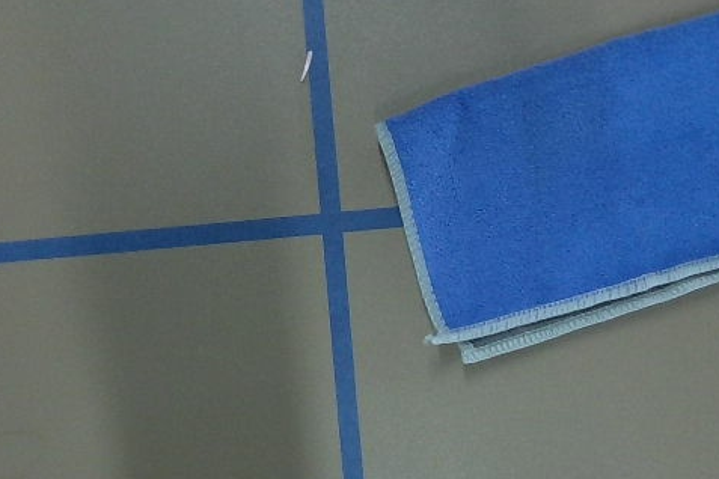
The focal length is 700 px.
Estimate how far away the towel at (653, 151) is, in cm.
32.3
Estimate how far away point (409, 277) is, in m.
0.336
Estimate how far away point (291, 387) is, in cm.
34.0
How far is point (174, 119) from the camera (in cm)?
33.5
